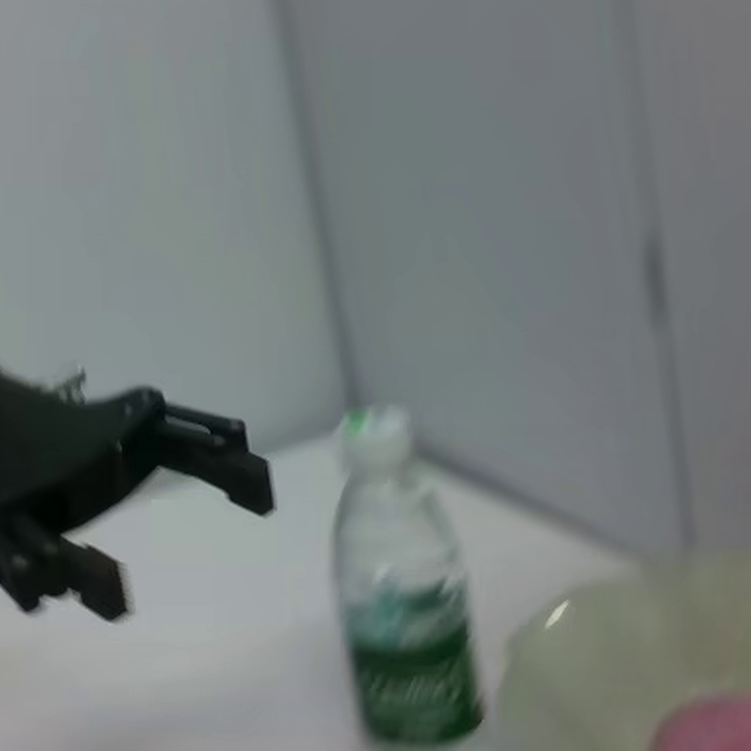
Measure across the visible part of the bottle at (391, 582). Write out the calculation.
Actual size ≈ 5.7 cm
Edges: (338, 589), (465, 573)
Size in the image = √((465 - 338)² + (589 - 573)²) = 128 px
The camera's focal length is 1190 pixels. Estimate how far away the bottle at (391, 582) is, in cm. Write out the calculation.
Distance from the camera = focal length · actual size / size in the image = 1190 · 5.7 / 128 = 53.0 cm
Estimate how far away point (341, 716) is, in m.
0.611
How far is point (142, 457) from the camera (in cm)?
45.9
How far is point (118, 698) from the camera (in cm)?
66.6
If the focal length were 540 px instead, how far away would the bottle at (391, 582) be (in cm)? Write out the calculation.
Distance from the camera = focal length · actual size / size in the image = 540 · 5.7 / 128 = 24.0 cm
